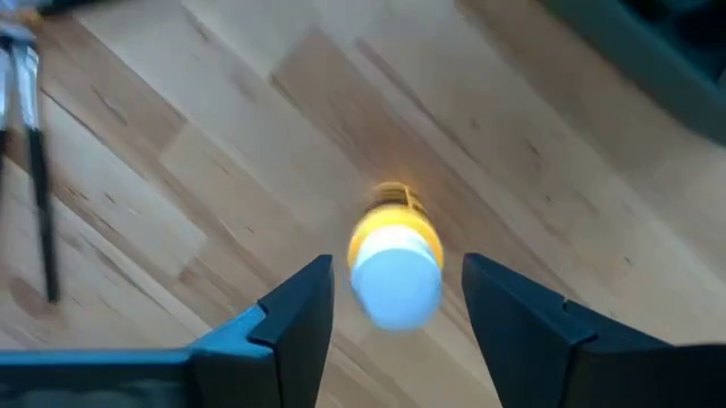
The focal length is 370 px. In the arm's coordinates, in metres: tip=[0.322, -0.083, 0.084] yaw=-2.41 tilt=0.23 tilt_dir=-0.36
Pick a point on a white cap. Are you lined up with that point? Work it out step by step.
White cap: pixel (397, 272)
Where the gripper would land: (406, 266)
Offset right in the image ≈ -0.002 m
Offset up in the image ≈ -0.001 m
Image right, in the arm's axes = (cos(yaw), sin(yaw)) = (cos(-2.41), sin(-2.41)) = (-0.744, -0.668)
Image up, in the arm's axes = (-sin(yaw), cos(yaw)) = (0.668, -0.744)
Move = offset right × image right + offset up × image up = -0.002 × (-0.744, -0.668) + (-0.001) × (0.668, -0.744) = (0.001, 0.002) m
Goal = tip + move = (0.322, -0.083) + (0.001, 0.002) = (0.323, -0.081) m
Distance to move = √(0.001² + 0.002²) = 0.002 m
Lined up (within 0.02 m)? 0.002 < 0.02, so yes
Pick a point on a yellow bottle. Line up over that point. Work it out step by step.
Yellow bottle: pixel (394, 249)
Where the gripper would land: (406, 266)
Offset right in the image ≈ -0.003 m
Offset up in the image ≈ 0.005 m
Image right, in the arm's axes = (cos(yaw), sin(yaw)) = (cos(-2.41), sin(-2.41)) = (-0.744, -0.668)
Image up, in the arm's axes = (-sin(yaw), cos(yaw)) = (0.668, -0.744)
Move = offset right × image right + offset up × image up = -0.003 × (-0.744, -0.668) + 0.005 × (0.668, -0.744) = (0.006, -0.002) m
Goal = tip + move = (0.322, -0.083) + (0.006, -0.002) = (0.328, -0.085) m
Distance to move = √(0.006² + (-0.002)²) = 0.006 m
Already lined up (within 0.02 m)? 0.006 < 0.02, so yes
